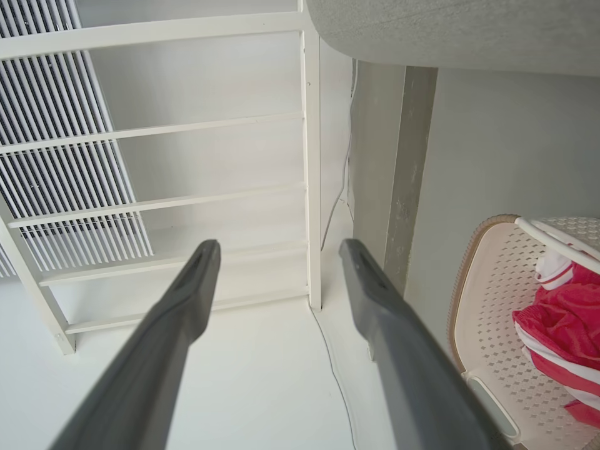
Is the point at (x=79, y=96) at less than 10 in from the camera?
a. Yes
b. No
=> b
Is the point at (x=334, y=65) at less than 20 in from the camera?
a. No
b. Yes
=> a
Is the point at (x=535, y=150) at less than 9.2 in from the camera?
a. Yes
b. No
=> b
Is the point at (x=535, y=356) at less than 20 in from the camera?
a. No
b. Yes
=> b
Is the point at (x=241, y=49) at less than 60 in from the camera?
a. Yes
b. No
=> a
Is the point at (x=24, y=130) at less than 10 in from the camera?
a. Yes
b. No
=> b
